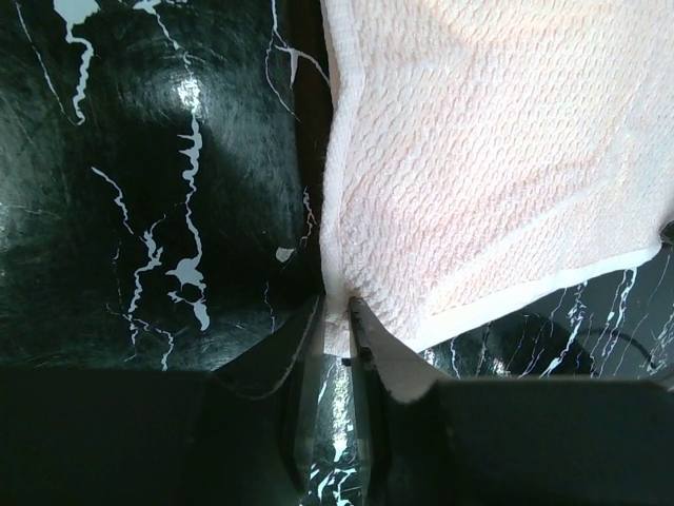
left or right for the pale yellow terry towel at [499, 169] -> Right
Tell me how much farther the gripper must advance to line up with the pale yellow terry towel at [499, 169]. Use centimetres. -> 4.9 centimetres
